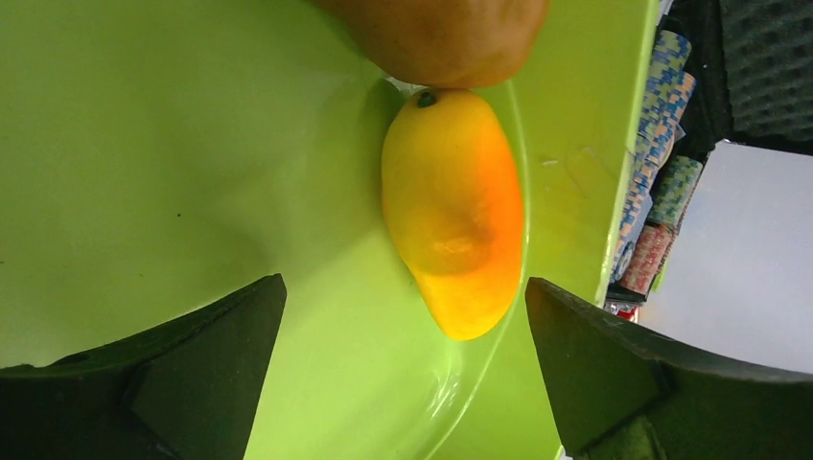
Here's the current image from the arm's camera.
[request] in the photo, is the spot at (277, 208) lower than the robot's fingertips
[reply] no
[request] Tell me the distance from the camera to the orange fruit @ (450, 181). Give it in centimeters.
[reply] approximately 14.9 centimeters
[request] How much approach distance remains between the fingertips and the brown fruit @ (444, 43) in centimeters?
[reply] approximately 3.5 centimeters
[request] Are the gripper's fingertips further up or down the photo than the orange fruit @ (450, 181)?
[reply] down
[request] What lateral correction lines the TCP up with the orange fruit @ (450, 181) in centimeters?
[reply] 1.7 centimeters to the right
